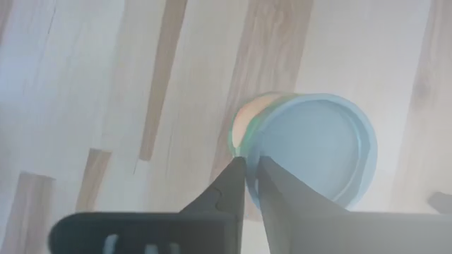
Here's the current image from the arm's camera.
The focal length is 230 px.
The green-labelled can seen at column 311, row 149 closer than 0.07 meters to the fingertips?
Yes.
